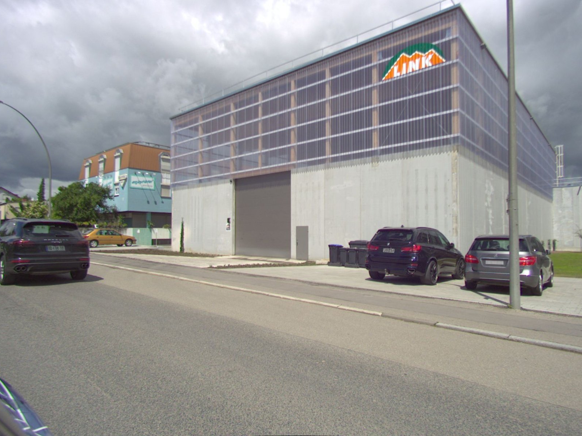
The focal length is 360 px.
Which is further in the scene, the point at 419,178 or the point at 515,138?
the point at 419,178

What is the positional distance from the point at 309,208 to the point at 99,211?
98.6 ft

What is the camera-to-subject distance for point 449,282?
11.4m

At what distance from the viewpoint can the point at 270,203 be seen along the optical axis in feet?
86.9

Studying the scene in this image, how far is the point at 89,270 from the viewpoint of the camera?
9.25m

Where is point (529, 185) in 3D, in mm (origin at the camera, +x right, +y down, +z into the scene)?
(21777, -2902, 32702)

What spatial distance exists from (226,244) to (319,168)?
10589 millimetres

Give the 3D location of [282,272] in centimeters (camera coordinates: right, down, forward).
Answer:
(-31, 185, 1270)

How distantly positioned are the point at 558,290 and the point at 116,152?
1840 inches

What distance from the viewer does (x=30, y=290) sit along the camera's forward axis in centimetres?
823

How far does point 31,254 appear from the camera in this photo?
8403 mm

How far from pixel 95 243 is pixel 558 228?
53.0m

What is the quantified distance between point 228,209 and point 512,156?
24100 millimetres

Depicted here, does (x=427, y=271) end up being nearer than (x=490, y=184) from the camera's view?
Yes

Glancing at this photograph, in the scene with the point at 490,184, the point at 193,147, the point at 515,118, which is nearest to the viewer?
the point at 515,118

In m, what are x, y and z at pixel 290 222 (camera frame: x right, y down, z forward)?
(-0.02, 0.32, 25.25)

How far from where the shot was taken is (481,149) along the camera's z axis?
66.0 feet

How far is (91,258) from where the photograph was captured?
30.1 feet

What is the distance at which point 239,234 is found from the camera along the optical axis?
94.4 ft

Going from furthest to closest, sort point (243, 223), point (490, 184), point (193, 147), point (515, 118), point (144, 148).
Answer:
point (144, 148)
point (193, 147)
point (243, 223)
point (490, 184)
point (515, 118)

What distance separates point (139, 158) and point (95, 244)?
121ft

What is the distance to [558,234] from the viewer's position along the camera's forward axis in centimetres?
4538

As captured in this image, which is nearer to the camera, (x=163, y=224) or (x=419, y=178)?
(x=419, y=178)
